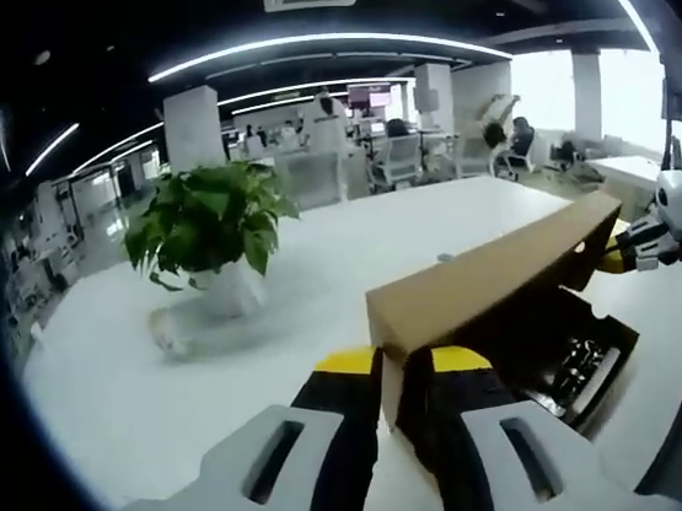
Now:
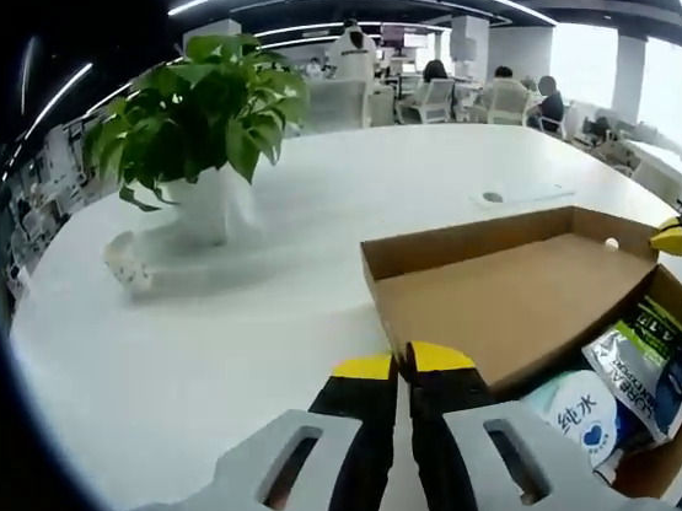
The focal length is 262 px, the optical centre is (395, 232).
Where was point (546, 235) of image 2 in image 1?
hidden
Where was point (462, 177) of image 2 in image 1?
[422, 242]
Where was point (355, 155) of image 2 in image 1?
[334, 232]
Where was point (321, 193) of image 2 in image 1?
[311, 270]
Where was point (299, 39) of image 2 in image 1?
[271, 102]
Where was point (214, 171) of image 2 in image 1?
[232, 264]
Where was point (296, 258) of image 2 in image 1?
[300, 323]
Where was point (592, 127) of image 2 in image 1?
[559, 152]
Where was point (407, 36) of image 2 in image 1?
[372, 95]
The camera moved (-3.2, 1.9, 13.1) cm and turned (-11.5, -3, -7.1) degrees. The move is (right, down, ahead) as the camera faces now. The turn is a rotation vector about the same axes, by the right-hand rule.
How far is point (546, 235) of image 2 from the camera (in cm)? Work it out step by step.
In image 1: hidden, so can't triangulate
Depth by eye ≈ 28.7 cm
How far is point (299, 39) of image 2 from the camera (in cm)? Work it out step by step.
In image 1: (271, 102)
Lens distortion: too large to triangulate
Depth by eye ≈ 476.8 cm
